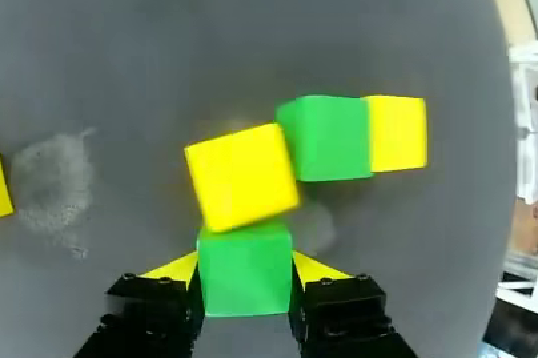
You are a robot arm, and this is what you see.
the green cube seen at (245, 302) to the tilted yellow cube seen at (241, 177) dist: 4.3 cm
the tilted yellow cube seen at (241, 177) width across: 3.2 cm
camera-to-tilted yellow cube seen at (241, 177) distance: 8.8 cm
